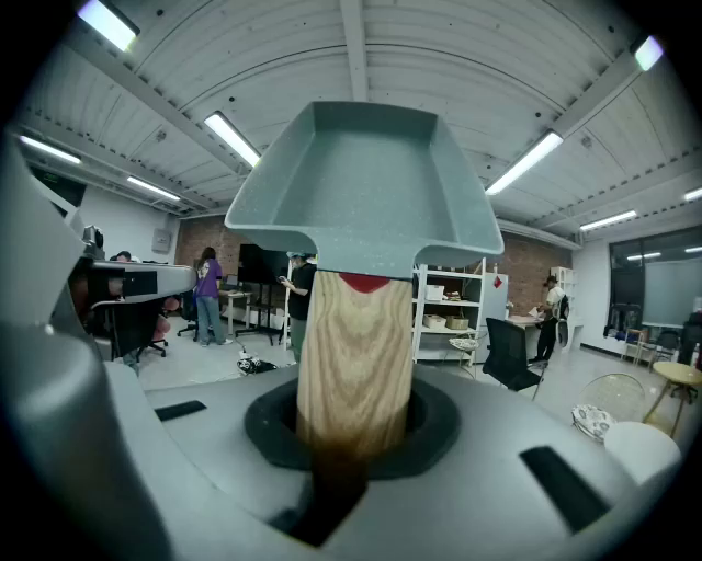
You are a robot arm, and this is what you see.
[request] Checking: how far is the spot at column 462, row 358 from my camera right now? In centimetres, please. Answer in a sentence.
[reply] The camera is separated from the spot at column 462, row 358 by 222.5 cm.
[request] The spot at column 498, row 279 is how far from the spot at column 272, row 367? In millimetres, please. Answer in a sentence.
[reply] Measured in 3D, the distance from the spot at column 272, row 367 to the spot at column 498, row 279 is 3437 mm.
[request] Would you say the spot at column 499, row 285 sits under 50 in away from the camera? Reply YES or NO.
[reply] NO
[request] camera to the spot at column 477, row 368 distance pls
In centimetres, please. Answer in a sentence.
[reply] Measured from the camera, the spot at column 477, row 368 is 209.1 cm away.
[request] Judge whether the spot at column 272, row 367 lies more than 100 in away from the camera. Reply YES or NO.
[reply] NO
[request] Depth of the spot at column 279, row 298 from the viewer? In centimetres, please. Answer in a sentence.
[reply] In camera coordinates, the spot at column 279, row 298 has a depth of 318.8 cm.
